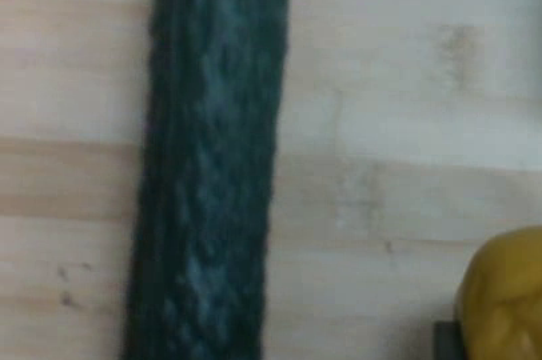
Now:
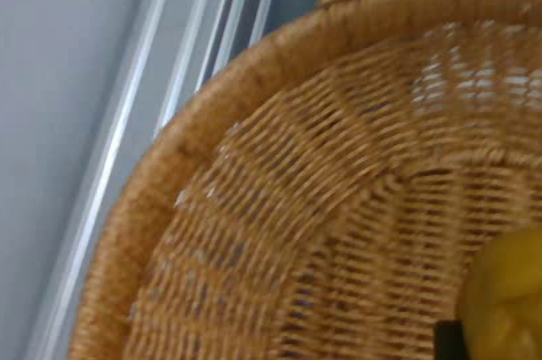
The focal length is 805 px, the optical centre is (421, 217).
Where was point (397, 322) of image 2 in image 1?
out of view
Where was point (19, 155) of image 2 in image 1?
out of view
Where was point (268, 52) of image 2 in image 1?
out of view
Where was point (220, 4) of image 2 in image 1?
out of view
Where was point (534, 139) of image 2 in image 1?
out of view
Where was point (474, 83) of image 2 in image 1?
out of view
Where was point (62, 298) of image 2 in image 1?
out of view
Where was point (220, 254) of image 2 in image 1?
out of view
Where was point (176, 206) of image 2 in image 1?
out of view
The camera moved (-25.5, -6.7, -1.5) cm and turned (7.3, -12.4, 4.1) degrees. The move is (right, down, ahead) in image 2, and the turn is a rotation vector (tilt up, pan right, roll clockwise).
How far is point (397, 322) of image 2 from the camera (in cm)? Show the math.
Match in image 1: out of view, so can't triangulate
Estimated depth ≈ 33.3 cm
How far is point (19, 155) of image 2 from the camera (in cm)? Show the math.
Match in image 1: out of view, so can't triangulate
Estimated depth ≈ 44.4 cm
